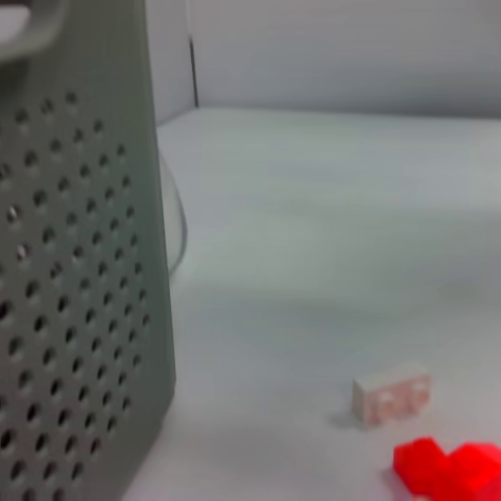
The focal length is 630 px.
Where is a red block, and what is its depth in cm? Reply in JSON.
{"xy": [457, 471], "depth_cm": 20.9}
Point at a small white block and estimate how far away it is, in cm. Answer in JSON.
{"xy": [390, 395], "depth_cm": 25.4}
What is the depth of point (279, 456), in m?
0.242
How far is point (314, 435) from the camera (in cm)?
25.1
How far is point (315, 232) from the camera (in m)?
0.419
